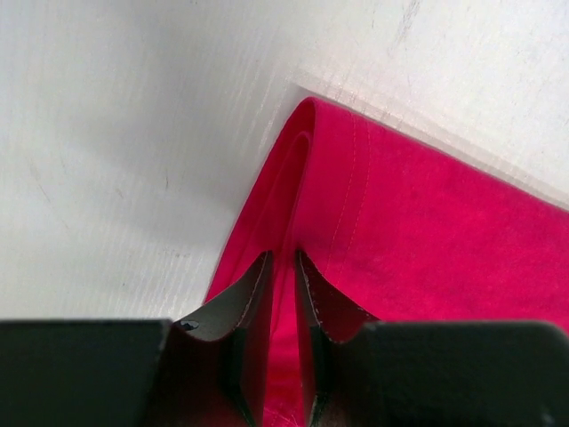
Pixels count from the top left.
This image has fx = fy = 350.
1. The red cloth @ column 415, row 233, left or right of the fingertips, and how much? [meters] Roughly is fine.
0.06 meters to the right
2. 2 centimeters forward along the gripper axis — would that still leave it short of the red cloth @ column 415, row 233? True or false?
false
